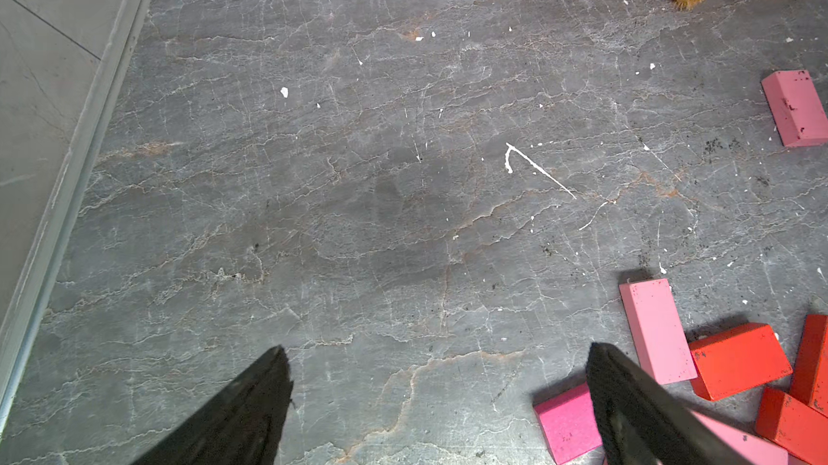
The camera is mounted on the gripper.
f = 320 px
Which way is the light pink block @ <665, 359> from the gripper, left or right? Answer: right
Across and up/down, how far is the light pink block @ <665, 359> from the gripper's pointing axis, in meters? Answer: right 0.145; down 0.099
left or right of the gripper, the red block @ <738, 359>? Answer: right
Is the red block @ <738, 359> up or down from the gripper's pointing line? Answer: down
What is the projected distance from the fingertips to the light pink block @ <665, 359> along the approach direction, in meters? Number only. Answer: 0.077
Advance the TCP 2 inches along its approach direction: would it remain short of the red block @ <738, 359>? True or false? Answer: true
